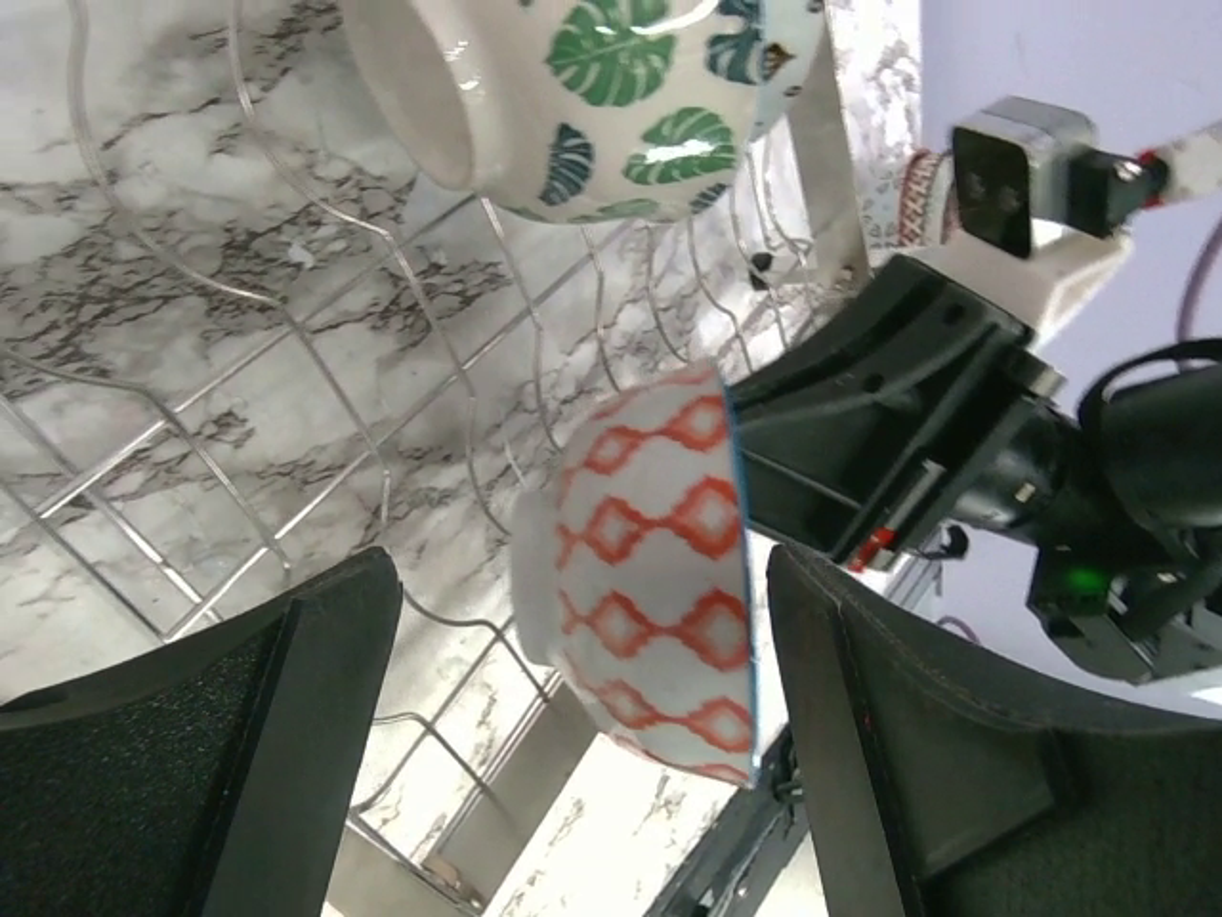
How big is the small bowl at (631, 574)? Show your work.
Physical size ≈ 8.7 cm
Edges: (617, 395), (643, 755)
Size in pixels = sqrt((643 - 617)^2 + (755 - 395)^2) = 361 px
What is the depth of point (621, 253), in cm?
36.0
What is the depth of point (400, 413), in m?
0.270
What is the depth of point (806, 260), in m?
0.522
